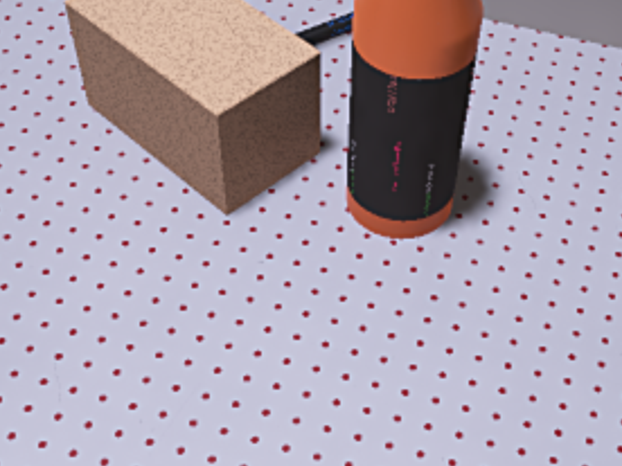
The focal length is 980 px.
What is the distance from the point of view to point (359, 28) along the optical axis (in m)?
0.448

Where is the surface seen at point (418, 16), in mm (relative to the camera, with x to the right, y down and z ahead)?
(47, -94, 427)

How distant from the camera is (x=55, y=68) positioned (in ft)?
2.042

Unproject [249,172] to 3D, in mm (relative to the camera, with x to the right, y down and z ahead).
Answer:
(-33, -33, 533)

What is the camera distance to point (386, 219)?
20.56 inches

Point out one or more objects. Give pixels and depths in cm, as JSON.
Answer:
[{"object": "box", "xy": [199, 77], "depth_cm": 50.3}]

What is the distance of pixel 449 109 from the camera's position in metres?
0.467

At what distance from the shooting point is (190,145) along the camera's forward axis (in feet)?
1.728

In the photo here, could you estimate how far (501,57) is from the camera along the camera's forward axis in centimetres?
63.4

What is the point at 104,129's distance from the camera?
58.7 cm

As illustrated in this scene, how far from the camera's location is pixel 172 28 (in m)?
0.529
